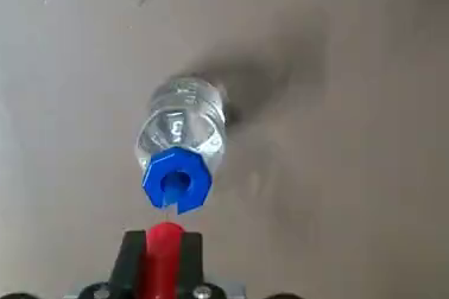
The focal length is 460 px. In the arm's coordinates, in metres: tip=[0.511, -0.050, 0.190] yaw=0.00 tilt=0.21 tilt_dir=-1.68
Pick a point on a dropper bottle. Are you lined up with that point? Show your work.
Dropper bottle: pixel (188, 120)
Spot straight below the gripper: (180, 128)
Gap right in the image ≈ 0.004 m
Gap up in the image ≈ 0.000 m
Image right, in the arm's axes = (cos(yaw), sin(yaw)) = (cos(0.00), sin(0.00)) = (1.000, 0.000)
Image up, in the arm's axes = (-sin(yaw), cos(yaw)) = (0.000, 1.000)
Move = gap right * image right + gap up * image up = 0.004 * (1.000, 0.000) + 0.000 * (0.000, 1.000) = (0.004, 0.000) m
Goal = tip + move = (0.511, -0.050) + (0.004, 0.000) = (0.515, -0.050) m
Distance to move = sqrt(0.004^2 + 0.000^2) = 0.004 m
Lined up (within 0.02 m)? 0.004 < 0.02, so yes
